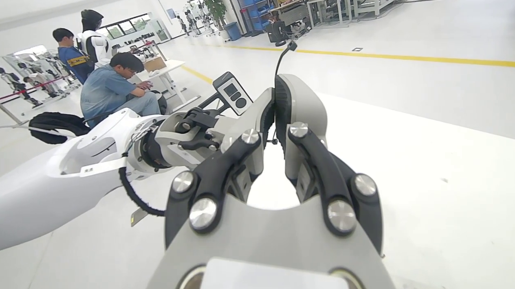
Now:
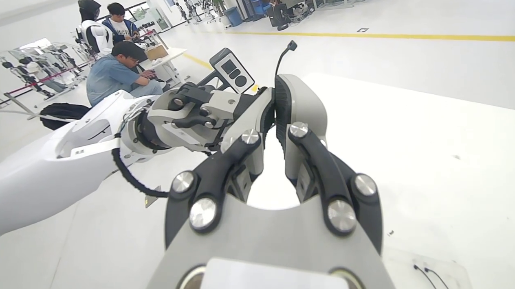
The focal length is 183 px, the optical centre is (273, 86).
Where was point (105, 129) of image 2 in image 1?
[109, 146]
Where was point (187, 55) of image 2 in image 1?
[185, 68]
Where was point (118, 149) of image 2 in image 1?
[124, 168]
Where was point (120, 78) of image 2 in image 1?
[116, 88]
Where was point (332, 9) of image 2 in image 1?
[328, 28]
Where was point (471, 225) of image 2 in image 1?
[459, 250]
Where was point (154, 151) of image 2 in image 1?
[155, 169]
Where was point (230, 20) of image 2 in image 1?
[229, 34]
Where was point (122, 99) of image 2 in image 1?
[128, 118]
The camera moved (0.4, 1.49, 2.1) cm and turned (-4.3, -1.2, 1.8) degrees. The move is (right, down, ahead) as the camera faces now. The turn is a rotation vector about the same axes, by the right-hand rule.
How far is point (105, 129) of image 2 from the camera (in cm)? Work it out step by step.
Match in image 1: (109, 146)
Lens distortion: small
With the camera's turn undone = (109, 146) rotated by (4.3, 1.2, -1.8) degrees = (121, 135)
Parallax in x = 121 − 105 = 16 px
Pixels from centre = 121 − 273 = -152 px
Depth = (focal length × move right − pixels from centre × move ahead) ÷ parallax = (183 × 0.4 − (-152) × 2.1) ÷ 16 = (73.2 − (-319.2)) ÷ 16 = 392.4 ÷ 16 = 24.5 cm
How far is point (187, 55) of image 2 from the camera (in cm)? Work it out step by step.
Match in image 1: (185, 68)
Lens distortion: small
With the camera's turn undone = (185, 68) rotated by (4.3, 1.2, -1.8) degrees = (188, 57)
Parallax in y = 57 − 55 = 2 px, too small to triangulate
Depth by eye ≈ 453.2 cm
